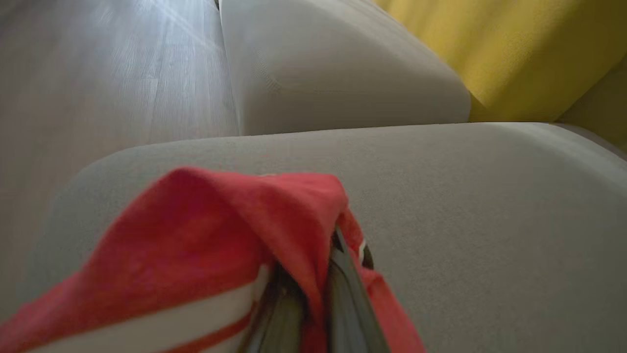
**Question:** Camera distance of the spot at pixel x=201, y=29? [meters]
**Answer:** 1.398 meters

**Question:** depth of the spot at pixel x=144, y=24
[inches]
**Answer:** 52.0 inches

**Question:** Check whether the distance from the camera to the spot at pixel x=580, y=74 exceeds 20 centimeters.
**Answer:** yes

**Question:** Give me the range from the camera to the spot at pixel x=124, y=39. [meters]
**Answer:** 1.165 meters

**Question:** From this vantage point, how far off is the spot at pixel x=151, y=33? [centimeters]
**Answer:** 126.8 centimeters

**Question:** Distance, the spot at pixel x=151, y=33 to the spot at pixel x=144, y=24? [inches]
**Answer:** 5.1 inches

